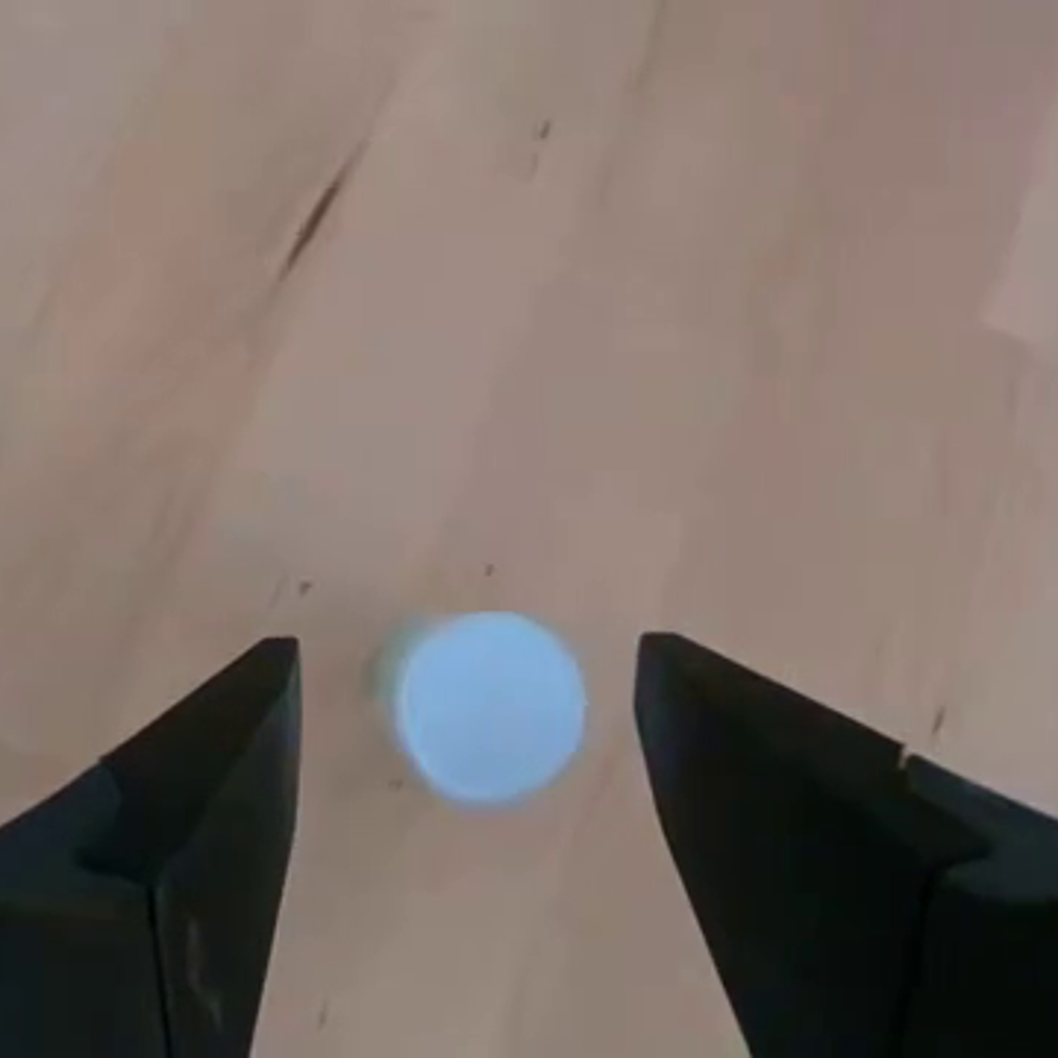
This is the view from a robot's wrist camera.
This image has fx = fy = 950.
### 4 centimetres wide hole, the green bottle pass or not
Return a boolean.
true

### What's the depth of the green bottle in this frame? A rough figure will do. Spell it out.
thirteen centimetres

